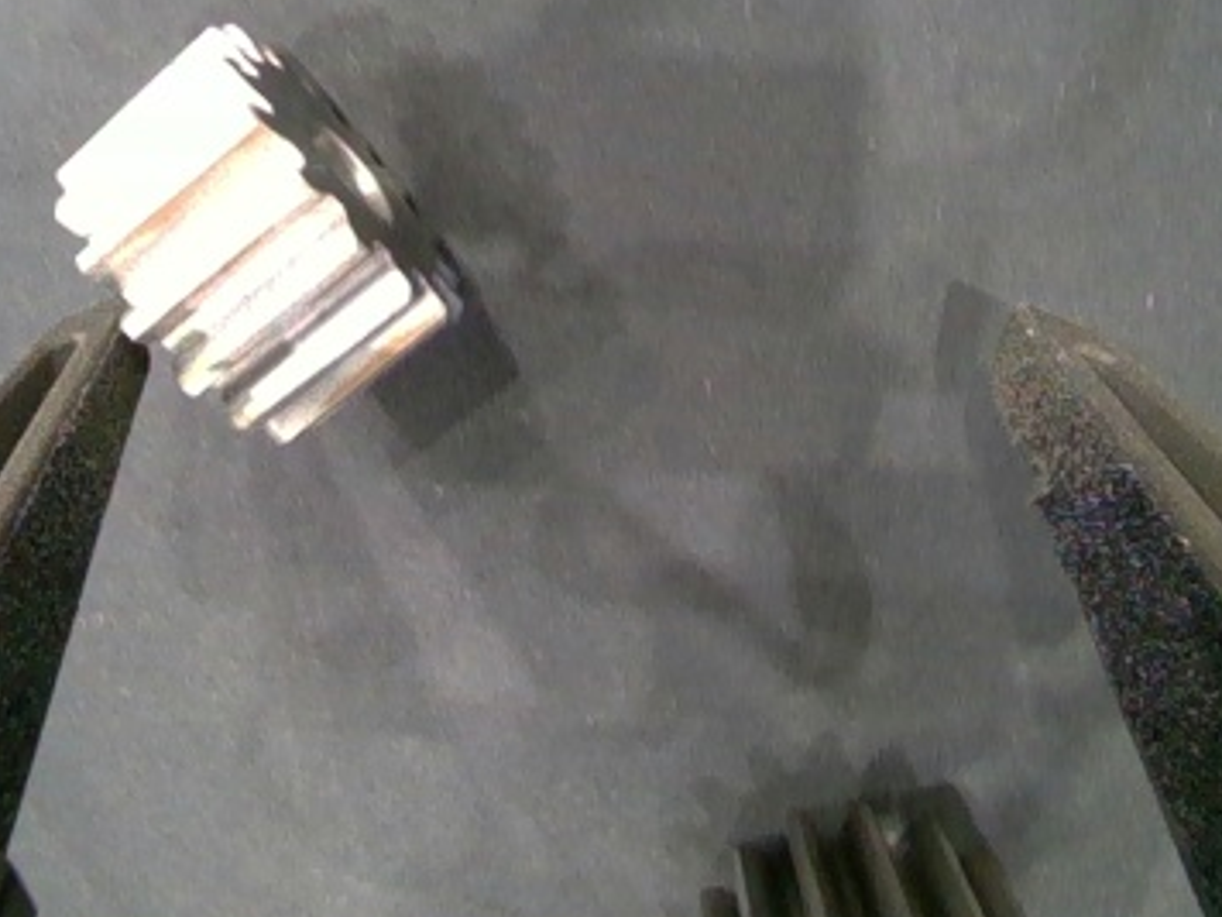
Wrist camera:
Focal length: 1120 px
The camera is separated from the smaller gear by 4 inches.
